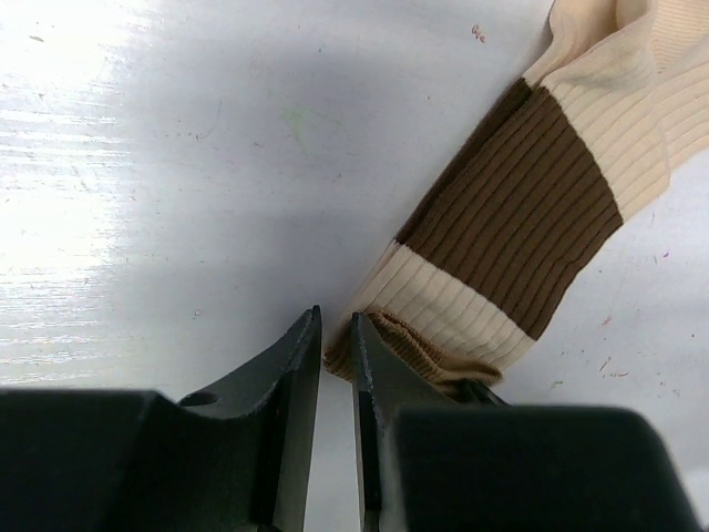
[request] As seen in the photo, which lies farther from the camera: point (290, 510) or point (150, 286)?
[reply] Point (150, 286), it's more distant.
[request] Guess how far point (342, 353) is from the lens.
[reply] About 0.158 meters from the camera.
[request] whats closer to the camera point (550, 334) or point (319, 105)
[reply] Point (319, 105) is in front.
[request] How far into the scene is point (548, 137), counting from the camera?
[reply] Roughly 0.149 meters from the viewpoint.
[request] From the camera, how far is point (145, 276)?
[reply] 0.128 meters or so.
